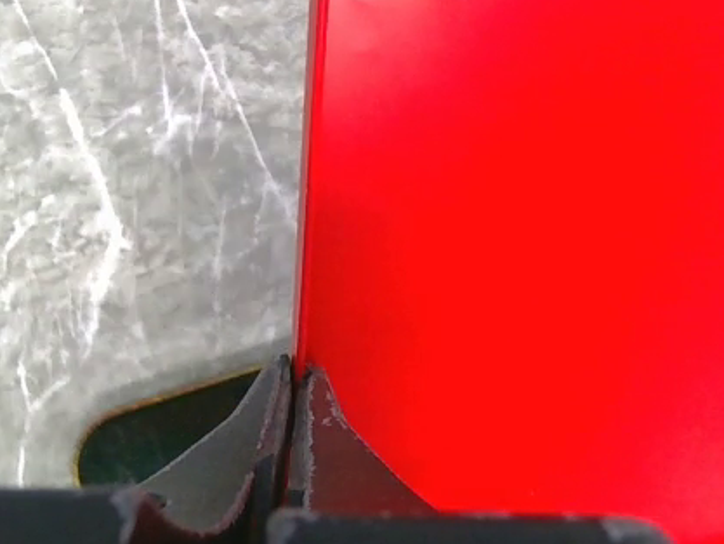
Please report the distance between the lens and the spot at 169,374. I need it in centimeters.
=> roughly 42.3 centimeters
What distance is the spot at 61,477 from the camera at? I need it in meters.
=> roughly 0.383 meters
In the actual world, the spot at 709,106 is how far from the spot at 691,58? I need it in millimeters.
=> roughly 13 millimeters
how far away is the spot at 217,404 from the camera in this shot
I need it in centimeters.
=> roughly 43.2 centimeters
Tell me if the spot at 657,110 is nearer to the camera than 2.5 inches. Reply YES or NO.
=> NO
